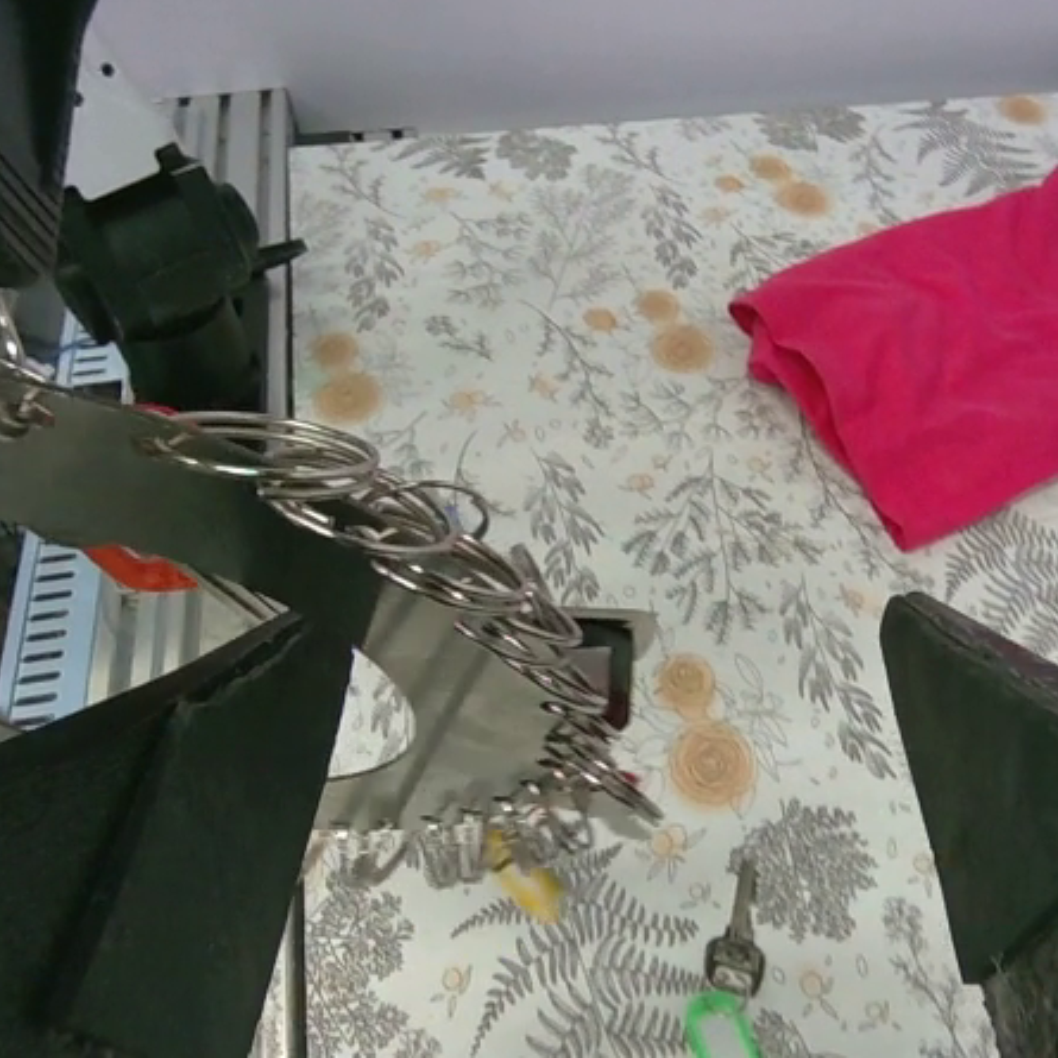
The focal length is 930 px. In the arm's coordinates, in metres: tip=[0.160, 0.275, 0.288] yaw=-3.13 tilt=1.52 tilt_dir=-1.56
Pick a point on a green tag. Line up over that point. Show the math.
Green tag: pixel (707, 1023)
Where the gripper would land: (589, 965)
Offset right in the image ≈ 0.047 m
Offset up in the image ≈ -0.021 m
Image right, in the arm's axes = (cos(yaw), sin(yaw)) = (cos(-3.13), sin(-3.13)) = (-1.000, -0.012)
Image up, in the arm's axes = (-sin(yaw), cos(yaw)) = (0.012, -1.000)
Move = offset right * image right + offset up * image up = 0.047 * (-1.000, -0.012) + (-0.021) * (0.012, -1.000) = (-0.047, 0.020) m
New position = tip + move = (0.160, 0.275) + (-0.047, 0.020) = (0.113, 0.295) m
Length of the move = sqrt((-0.047)^2 + 0.020^2) = 0.051 m
Lined up to begin with (within 0.02 m)? 0.051 >= 0.02, so no
